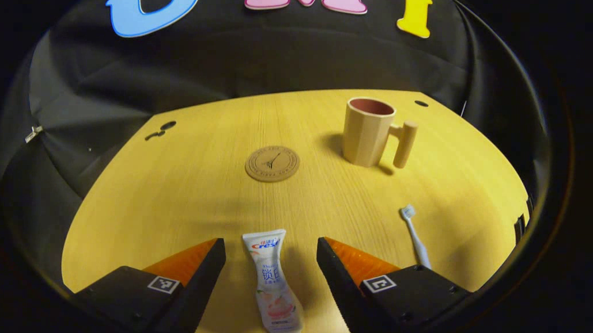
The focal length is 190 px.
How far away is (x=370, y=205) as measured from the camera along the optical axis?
0.241 metres

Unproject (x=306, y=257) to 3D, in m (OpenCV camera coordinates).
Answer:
(0.015, 0.117, 0.187)

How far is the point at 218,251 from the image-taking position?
12.5 cm

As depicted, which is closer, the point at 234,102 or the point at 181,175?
the point at 181,175

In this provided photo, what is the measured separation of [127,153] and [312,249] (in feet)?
1.799

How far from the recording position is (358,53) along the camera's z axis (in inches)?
18.34

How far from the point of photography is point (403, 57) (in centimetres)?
47.7

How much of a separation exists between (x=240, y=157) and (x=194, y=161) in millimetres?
101

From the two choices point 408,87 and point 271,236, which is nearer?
point 271,236

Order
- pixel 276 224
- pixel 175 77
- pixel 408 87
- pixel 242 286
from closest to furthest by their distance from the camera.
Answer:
pixel 242 286 → pixel 276 224 → pixel 175 77 → pixel 408 87

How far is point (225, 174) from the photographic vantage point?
0.309 meters

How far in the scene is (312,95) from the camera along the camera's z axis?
0.557 metres

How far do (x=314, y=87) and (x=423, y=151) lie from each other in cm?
41.5

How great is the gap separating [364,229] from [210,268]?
0.185 metres

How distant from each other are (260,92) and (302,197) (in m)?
0.462

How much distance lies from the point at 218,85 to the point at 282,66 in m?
0.218

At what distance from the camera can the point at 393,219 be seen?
218 millimetres

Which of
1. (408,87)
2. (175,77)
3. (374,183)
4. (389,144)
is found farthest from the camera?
(408,87)

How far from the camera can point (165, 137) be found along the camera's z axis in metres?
0.416

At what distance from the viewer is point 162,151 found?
36.6 cm

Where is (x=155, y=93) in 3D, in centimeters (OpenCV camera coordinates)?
(-45.8, -27.7, 43.2)

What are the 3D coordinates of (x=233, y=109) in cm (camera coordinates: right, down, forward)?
(-18.7, -19.6, 50.6)

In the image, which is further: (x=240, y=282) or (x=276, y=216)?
(x=276, y=216)
